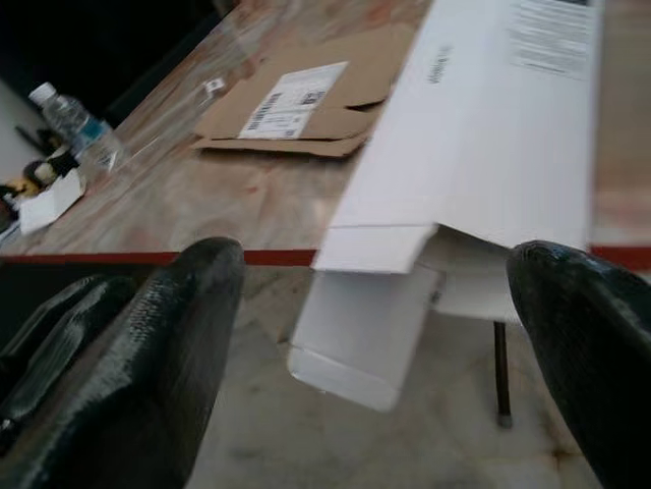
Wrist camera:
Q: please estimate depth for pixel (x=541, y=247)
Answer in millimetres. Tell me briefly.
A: Close to 88 mm.
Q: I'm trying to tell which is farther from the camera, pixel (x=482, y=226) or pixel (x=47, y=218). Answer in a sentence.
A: That would be pixel (x=47, y=218).
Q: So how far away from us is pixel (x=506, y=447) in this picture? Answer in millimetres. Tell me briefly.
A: Maybe 782 mm.
